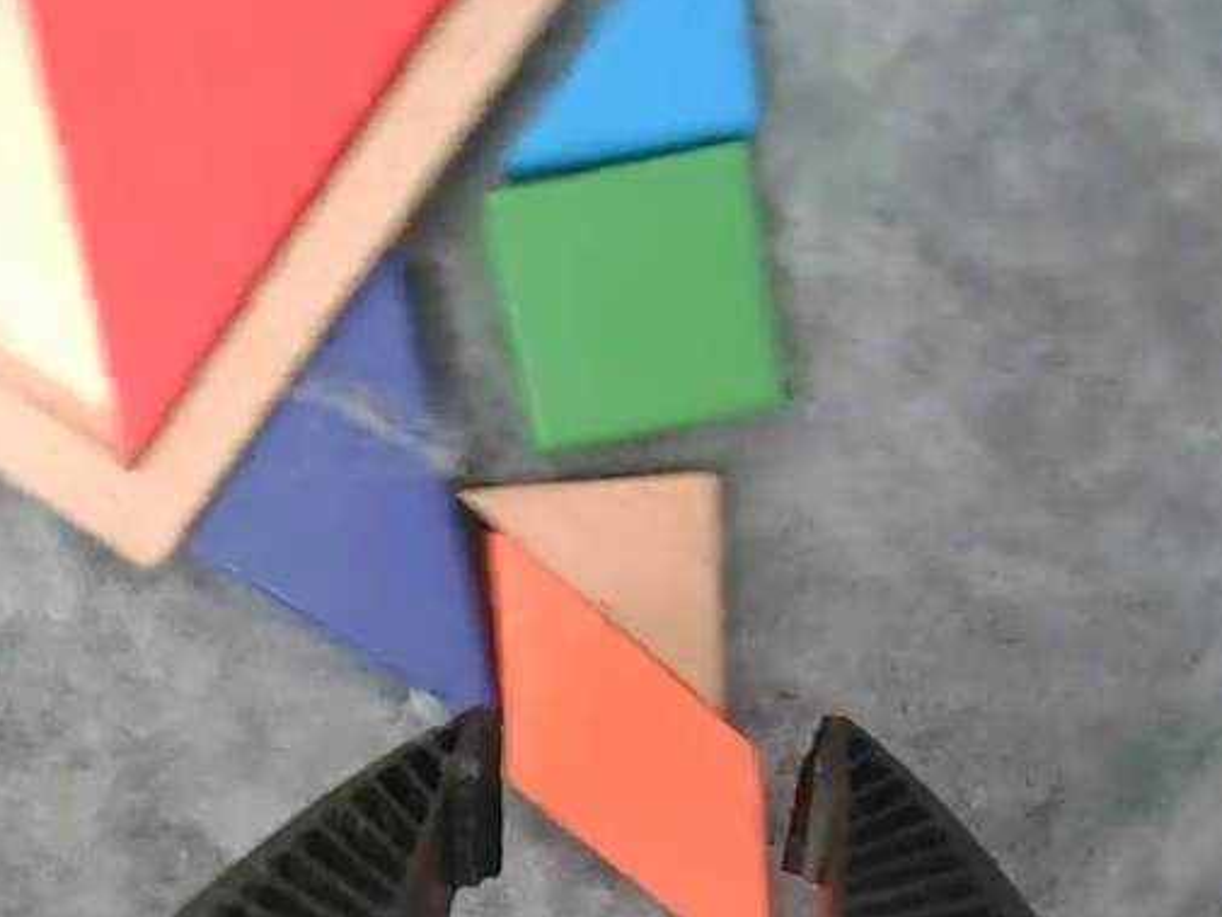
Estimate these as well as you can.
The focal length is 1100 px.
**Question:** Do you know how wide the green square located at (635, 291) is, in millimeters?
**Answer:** 35 millimeters wide.

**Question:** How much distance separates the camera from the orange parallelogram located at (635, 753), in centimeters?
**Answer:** 15.5 centimeters from the camera.

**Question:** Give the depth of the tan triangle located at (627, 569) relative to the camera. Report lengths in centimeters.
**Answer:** 15.2 centimeters or so.

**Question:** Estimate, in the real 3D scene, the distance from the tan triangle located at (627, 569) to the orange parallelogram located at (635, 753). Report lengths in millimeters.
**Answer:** My estimate is 26 millimeters.

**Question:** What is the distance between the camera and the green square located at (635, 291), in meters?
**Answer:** Maybe 0.147 meters.

